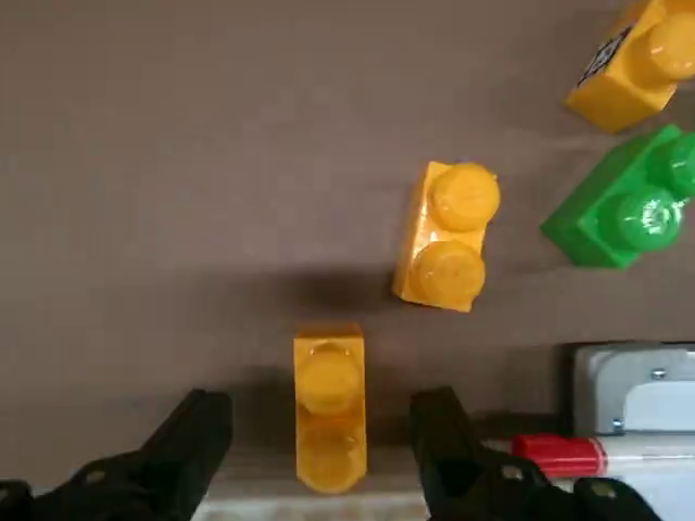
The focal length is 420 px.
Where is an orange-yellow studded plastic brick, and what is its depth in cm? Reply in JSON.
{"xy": [440, 270], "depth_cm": 16.5}
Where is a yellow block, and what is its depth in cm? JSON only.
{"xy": [631, 78], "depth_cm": 18.4}
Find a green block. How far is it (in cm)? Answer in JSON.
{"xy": [623, 214], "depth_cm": 17.2}
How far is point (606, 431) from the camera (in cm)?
19.1
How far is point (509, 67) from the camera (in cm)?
22.1
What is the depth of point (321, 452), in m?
0.17
